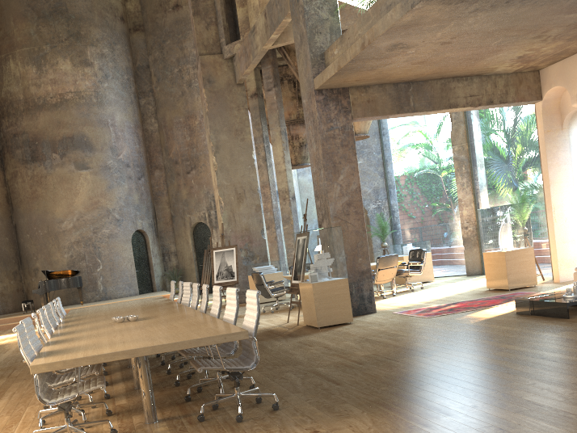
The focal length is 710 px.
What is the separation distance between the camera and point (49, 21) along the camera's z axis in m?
24.2

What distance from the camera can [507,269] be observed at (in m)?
12.9

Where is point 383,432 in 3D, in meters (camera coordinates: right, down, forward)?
(0.65, 1.48, 4.75)

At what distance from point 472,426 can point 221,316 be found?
1133 cm

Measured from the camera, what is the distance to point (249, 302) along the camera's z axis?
6.06 metres

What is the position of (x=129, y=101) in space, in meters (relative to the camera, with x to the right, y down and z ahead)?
(-5.65, -4.05, 25.73)

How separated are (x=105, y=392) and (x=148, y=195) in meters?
19.1

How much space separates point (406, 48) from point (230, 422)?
21.4 feet

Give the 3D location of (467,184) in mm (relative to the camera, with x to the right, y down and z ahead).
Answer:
(4327, -747, 17553)

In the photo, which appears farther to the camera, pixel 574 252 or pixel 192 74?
pixel 192 74

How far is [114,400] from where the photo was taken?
23.6ft

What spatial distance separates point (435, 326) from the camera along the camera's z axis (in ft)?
31.3

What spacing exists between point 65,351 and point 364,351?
12.7 feet

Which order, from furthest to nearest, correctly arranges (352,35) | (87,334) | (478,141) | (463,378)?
(478,141)
(352,35)
(87,334)
(463,378)

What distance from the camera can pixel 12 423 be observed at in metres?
6.66

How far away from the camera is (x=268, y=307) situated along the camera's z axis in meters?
16.3

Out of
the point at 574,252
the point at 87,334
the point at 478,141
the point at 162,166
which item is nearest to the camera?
the point at 87,334

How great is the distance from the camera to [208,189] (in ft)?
83.6

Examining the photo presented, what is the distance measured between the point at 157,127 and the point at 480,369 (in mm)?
21957

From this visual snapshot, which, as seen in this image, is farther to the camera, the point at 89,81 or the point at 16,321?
the point at 89,81

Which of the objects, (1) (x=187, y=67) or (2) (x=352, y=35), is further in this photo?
(1) (x=187, y=67)

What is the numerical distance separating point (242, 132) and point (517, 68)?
8028mm

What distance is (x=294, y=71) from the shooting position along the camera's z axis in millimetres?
17312
